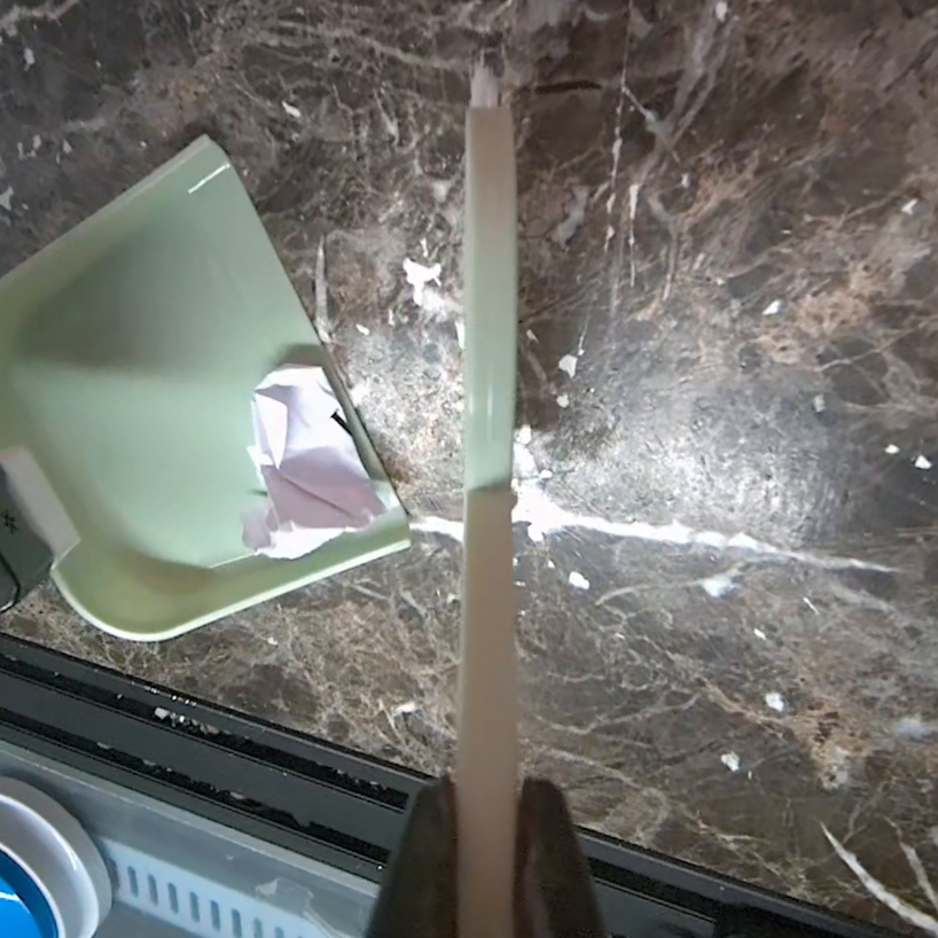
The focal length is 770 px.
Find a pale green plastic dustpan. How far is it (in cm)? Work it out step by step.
Location: (114, 351)
Edge pixels: (66, 234), (251, 604)
Span in the image = sqrt((251 - 66)^2 + (604 - 234)^2) = 414 px
Actual span ≈ 13.6 cm
Distance = focal length * actual span / span in the image = 770 * 13.6 / 414 = 25.3 cm
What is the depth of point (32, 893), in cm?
33.7
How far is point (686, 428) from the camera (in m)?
0.22
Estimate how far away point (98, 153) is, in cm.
25.0
